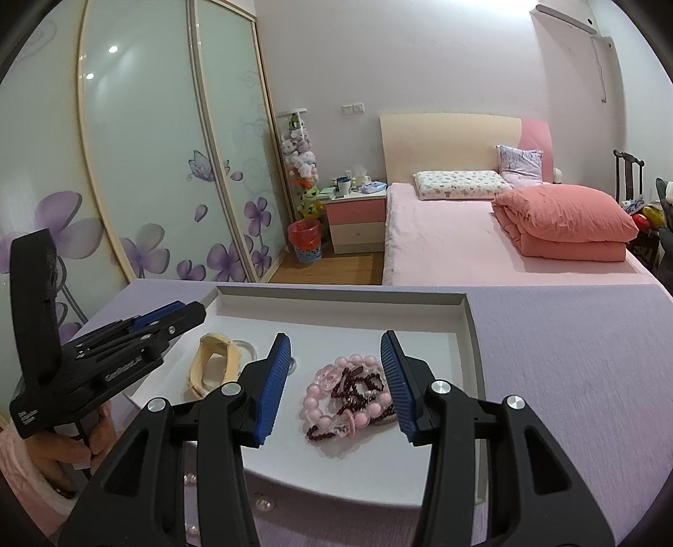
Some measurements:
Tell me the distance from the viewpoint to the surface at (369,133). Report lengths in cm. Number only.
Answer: 184.8
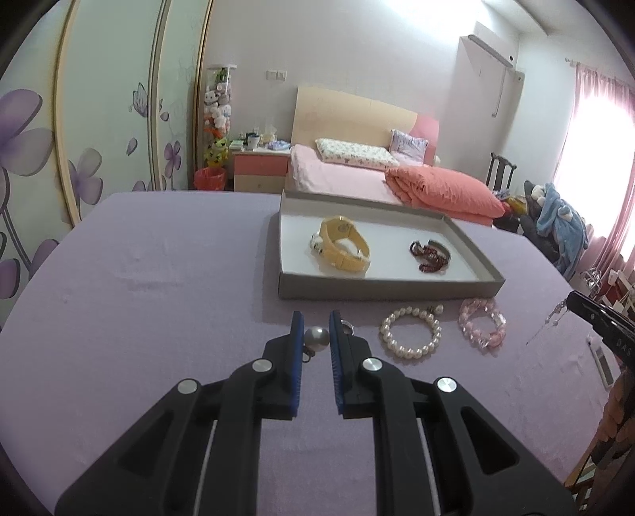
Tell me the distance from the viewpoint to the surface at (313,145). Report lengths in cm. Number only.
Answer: 204.4
